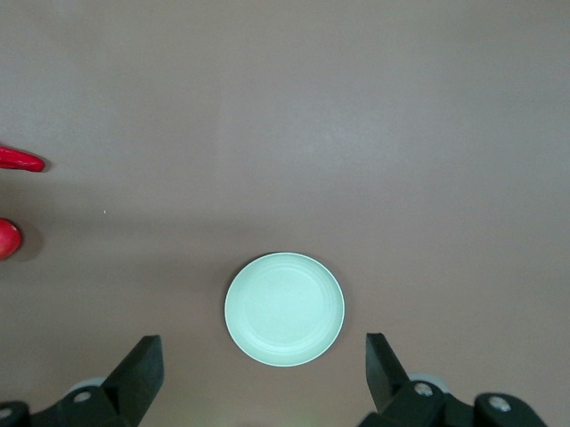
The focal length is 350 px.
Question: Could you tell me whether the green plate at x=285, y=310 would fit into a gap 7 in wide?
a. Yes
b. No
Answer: b

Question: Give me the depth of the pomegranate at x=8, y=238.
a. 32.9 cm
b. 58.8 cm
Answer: b

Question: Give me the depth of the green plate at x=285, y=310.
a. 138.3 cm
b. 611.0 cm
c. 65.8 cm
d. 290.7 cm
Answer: c

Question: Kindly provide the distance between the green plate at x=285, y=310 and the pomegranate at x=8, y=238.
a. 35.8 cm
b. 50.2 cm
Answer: b

